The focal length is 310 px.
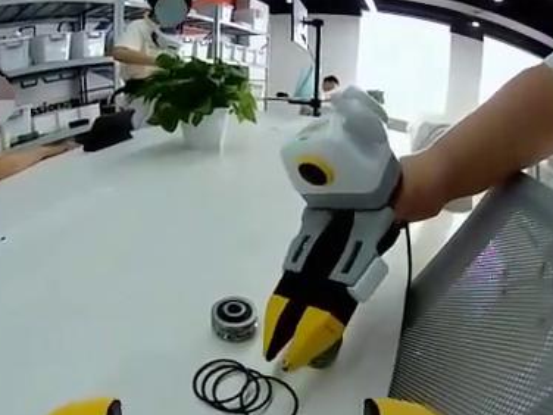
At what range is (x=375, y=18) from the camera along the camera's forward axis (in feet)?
13.62

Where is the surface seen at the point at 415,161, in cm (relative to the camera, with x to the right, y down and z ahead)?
(12.1, -4.4, 25.5)

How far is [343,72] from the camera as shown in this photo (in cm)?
456.2

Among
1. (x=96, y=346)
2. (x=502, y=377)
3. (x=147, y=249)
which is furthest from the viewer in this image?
(x=147, y=249)

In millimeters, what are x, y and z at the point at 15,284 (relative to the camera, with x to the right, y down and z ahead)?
(-338, 83, 292)

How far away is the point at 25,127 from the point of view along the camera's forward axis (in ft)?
5.53

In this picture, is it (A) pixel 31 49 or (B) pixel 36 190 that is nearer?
(B) pixel 36 190

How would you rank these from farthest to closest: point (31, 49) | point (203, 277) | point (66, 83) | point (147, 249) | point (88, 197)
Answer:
point (66, 83), point (31, 49), point (88, 197), point (147, 249), point (203, 277)

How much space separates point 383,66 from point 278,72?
1.61 metres

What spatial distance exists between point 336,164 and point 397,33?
513.4 centimetres

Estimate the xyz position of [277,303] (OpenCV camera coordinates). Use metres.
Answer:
(0.001, 0.072, 0.225)

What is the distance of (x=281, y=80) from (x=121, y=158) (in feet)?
13.78

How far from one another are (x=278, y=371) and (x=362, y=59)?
5051mm

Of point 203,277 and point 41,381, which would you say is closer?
point 41,381

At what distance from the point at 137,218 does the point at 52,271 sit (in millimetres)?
172

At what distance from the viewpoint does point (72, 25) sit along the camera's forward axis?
6.662ft

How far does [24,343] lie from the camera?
0.693 feet

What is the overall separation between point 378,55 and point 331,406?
5094mm

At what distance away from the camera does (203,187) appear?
0.61 m

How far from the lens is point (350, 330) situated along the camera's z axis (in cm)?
27.2

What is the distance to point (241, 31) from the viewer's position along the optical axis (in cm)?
366.6

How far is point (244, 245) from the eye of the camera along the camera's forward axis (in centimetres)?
40.7

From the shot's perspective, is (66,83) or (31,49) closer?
(31,49)
